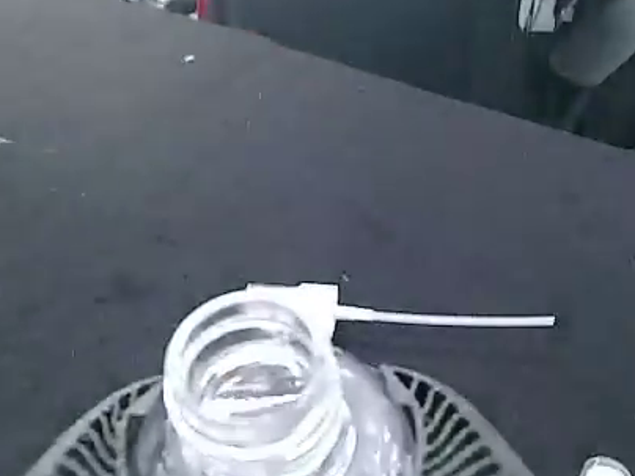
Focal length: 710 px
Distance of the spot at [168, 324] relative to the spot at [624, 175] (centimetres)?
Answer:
roughly 27cm
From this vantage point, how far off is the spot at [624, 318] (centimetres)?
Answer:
roughly 33cm
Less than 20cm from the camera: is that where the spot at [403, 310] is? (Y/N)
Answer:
N
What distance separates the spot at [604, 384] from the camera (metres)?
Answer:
roughly 0.30m
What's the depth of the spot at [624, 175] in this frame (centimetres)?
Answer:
roughly 41cm
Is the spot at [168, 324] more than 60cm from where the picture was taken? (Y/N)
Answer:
N
